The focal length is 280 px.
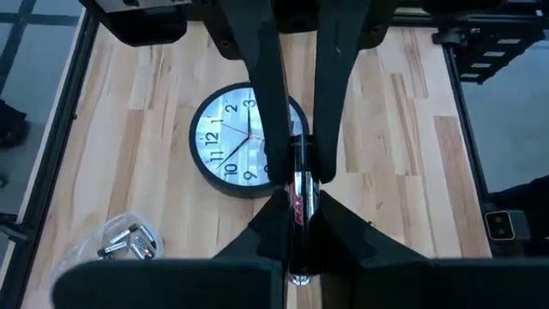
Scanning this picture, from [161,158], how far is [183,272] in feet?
1.718

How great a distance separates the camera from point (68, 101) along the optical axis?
53.5 centimetres

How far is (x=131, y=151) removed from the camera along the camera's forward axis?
52.0cm

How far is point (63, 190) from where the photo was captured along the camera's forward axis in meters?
0.488

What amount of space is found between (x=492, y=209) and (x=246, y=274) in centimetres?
56.0

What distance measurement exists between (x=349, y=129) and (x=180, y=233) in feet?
1.204

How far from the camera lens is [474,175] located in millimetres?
505

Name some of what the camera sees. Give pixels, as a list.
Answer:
- red band [297, 202]

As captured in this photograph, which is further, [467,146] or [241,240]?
[467,146]

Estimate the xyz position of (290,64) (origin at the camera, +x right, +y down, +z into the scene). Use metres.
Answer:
(0.029, -0.195, 0.584)

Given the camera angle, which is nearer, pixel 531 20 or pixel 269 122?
pixel 269 122

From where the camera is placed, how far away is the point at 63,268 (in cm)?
44.1

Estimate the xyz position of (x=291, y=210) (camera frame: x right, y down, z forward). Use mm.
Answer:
(5, 18, 93)

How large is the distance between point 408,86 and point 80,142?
0.670 m

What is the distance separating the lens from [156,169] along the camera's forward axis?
1.669 feet

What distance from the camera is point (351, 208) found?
0.492 meters

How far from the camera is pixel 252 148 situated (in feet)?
1.581

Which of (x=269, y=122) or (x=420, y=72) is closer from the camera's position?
(x=269, y=122)
